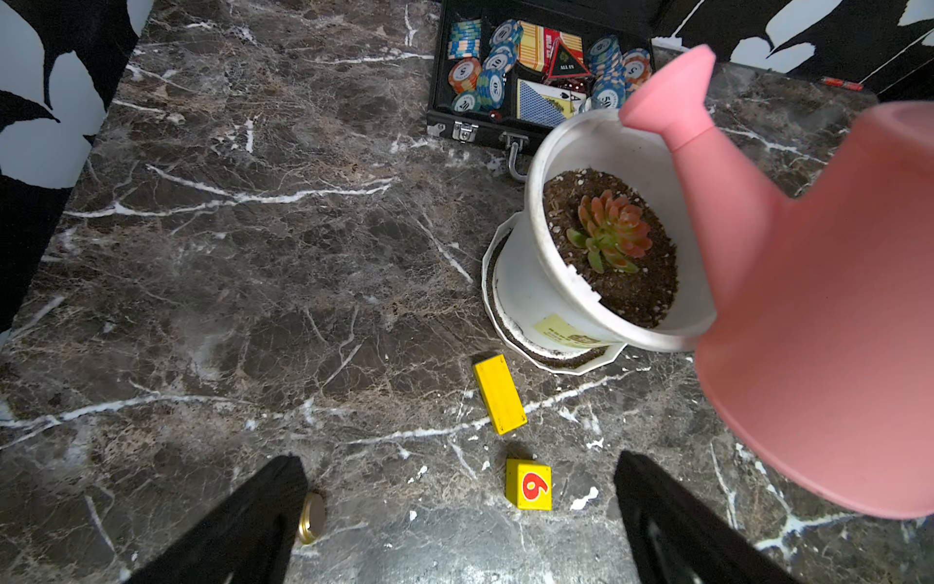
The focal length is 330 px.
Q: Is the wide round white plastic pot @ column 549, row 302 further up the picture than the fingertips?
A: Yep.
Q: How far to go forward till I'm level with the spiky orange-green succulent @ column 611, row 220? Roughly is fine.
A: 17 cm in the pointing direction.
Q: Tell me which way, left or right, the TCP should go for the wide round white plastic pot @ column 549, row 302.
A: Should be right.
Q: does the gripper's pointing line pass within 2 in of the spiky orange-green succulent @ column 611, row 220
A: nope
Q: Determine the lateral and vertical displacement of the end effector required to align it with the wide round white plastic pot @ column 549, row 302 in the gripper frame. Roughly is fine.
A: Go 6 cm right and 3 cm down.
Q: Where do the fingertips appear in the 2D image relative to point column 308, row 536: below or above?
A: The fingertips appear above point column 308, row 536 in the 2D image.
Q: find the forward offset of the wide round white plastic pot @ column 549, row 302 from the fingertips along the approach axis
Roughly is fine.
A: 14 cm from the fingertips.
